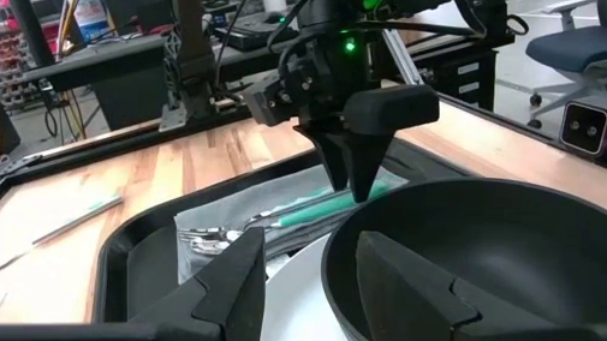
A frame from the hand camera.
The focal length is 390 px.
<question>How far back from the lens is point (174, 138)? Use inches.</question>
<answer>About 27.6 inches</answer>
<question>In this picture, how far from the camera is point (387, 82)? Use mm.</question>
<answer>About 744 millimeters</answer>
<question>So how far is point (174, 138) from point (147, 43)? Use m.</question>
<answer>About 0.426 meters</answer>
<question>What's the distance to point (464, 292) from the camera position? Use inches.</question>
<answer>About 2.8 inches</answer>
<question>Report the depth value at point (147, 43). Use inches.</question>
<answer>About 38.7 inches</answer>
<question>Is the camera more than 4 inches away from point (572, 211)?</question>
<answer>Yes</answer>
